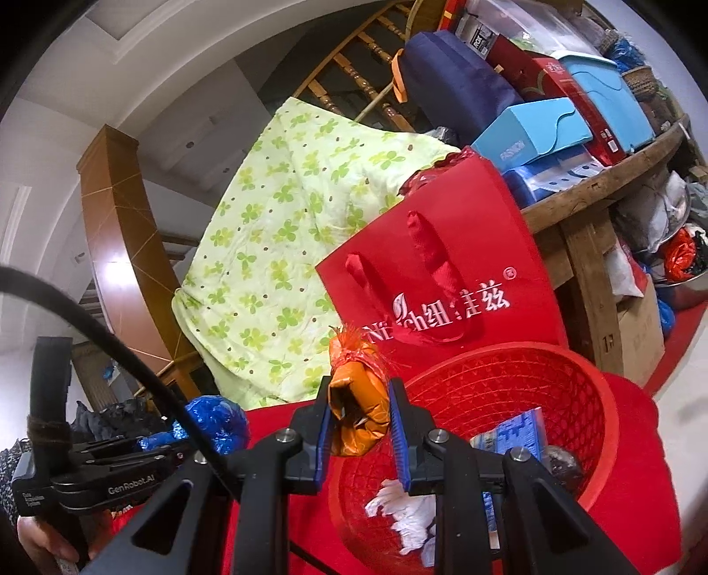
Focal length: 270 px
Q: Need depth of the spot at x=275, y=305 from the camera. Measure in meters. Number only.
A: 1.208
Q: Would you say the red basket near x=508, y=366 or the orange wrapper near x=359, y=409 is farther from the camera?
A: red basket
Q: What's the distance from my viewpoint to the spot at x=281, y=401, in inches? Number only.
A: 41.9
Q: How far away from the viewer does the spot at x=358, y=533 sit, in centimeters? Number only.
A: 15.3
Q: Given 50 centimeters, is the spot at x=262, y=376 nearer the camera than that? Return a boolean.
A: False
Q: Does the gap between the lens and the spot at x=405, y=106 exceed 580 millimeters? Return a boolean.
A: True
